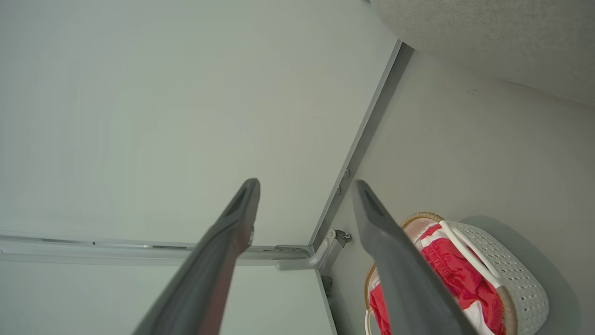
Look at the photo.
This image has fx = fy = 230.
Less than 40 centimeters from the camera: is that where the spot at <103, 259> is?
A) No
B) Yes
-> A)
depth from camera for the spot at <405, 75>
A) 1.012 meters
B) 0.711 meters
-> B)
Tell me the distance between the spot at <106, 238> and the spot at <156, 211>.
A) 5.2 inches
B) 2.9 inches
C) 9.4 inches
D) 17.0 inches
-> C)
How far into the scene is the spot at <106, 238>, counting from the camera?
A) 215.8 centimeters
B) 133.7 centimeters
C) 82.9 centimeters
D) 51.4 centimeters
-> C)
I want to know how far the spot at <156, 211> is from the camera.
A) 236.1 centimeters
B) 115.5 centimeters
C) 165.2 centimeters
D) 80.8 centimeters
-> D)
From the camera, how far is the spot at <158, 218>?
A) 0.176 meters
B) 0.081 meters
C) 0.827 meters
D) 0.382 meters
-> C)
